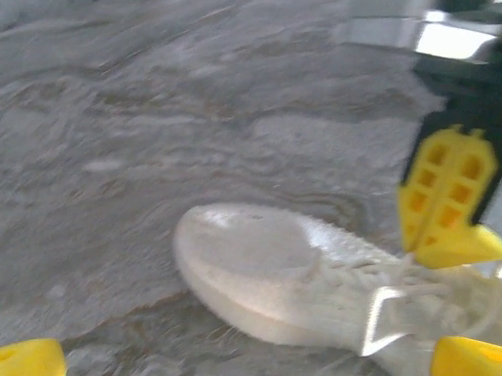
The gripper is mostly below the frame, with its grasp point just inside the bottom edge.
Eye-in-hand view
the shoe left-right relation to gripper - right
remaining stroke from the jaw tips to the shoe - 11.7 centimetres
